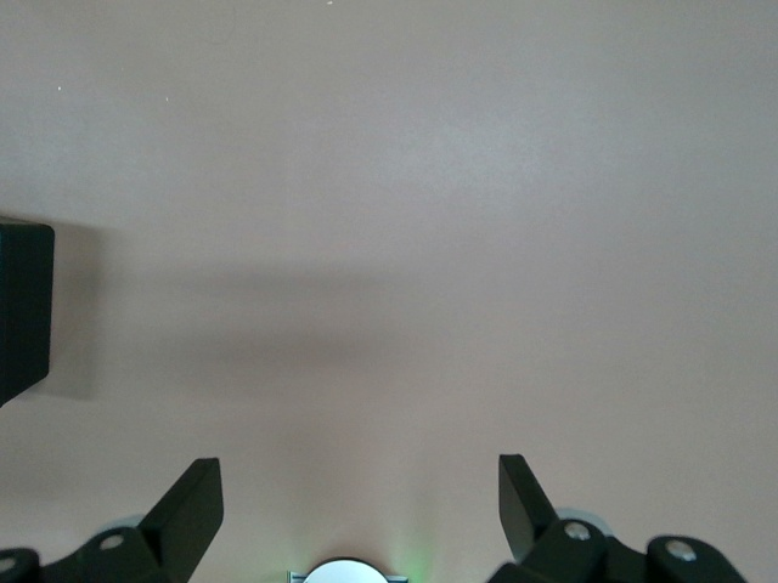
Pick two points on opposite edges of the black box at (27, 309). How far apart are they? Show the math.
Physical size: about 21.8 cm
Edges: (27, 222), (27, 388)
Size in pixels = 388 - 222 = 166 px
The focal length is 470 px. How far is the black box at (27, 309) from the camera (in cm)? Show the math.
Distance = focal length * physical size / size in pixels = 470 * 21.8 / 166 = 61.7 cm
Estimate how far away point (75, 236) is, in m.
0.644
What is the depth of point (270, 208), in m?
0.630
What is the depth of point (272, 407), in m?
0.682
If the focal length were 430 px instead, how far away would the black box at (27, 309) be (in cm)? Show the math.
Distance = focal length * physical size / size in pixels = 430 * 21.8 / 166 = 56.5 cm
